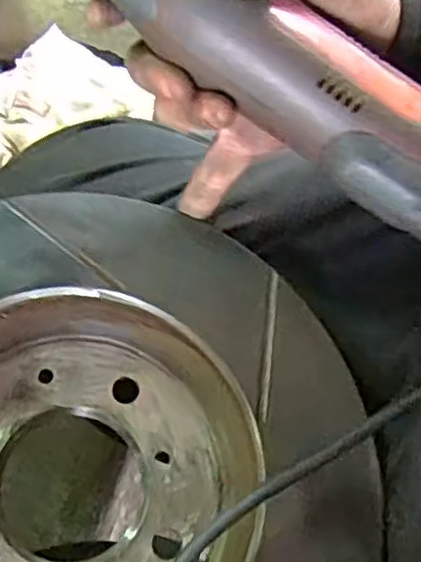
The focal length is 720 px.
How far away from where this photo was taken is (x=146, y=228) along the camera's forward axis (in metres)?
0.337

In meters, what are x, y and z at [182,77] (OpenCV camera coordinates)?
(-0.011, -0.080, 0.278)

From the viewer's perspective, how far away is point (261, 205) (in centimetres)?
36.2

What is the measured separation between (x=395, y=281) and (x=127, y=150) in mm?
155

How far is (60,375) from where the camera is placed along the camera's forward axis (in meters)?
0.346

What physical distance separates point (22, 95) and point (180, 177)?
307mm

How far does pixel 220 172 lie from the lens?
32.8 centimetres

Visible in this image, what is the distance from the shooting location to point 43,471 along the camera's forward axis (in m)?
0.536

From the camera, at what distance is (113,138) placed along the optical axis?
0.399 m

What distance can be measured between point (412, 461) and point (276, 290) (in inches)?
3.59

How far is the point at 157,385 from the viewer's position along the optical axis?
0.349m

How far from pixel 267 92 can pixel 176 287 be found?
0.326 feet

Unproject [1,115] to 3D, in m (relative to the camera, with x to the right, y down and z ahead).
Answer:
(-0.183, -0.145, 0.612)

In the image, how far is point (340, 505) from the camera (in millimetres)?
304

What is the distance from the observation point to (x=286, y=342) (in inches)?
12.76

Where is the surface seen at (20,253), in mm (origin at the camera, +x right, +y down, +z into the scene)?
(-88, -13, 325)
